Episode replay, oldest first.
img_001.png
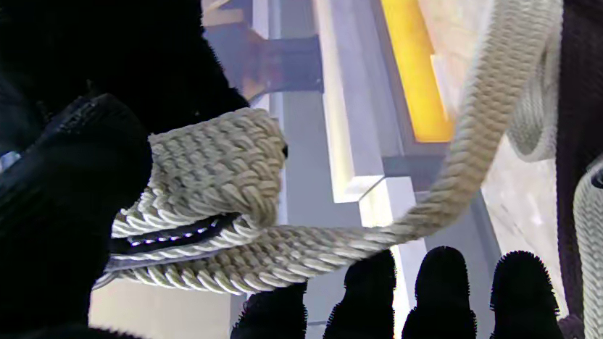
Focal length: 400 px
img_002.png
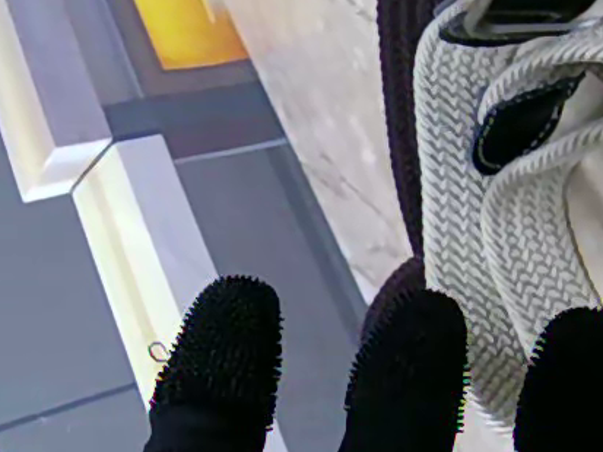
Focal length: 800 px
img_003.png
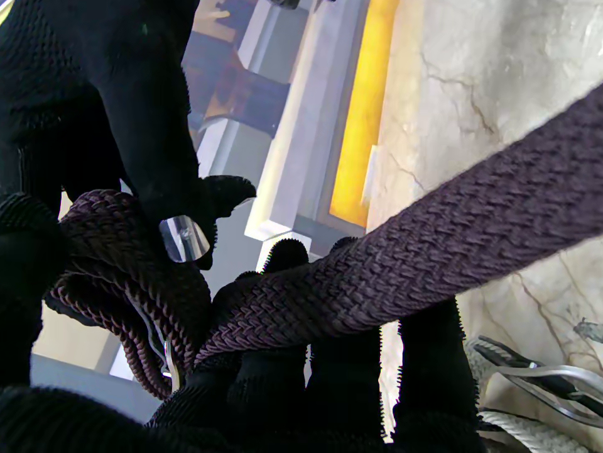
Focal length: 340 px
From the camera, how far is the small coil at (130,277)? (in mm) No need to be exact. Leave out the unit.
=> 103
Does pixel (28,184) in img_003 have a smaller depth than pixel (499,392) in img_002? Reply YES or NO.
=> YES
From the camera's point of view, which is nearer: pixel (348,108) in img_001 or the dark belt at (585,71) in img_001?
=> dark belt at (585,71) in img_001
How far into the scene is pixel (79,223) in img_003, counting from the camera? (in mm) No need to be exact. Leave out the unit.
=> 96
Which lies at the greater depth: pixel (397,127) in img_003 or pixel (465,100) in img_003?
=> pixel (397,127) in img_003
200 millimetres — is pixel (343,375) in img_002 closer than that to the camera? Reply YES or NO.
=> NO
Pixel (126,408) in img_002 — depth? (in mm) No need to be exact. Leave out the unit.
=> 445
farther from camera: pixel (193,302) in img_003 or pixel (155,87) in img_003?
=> pixel (193,302) in img_003
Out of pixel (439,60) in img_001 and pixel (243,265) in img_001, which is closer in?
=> pixel (243,265) in img_001
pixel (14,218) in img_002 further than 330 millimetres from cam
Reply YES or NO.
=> YES
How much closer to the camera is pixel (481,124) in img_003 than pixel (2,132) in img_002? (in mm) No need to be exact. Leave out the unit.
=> 192
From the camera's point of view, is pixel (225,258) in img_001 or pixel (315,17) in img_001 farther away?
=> pixel (315,17) in img_001
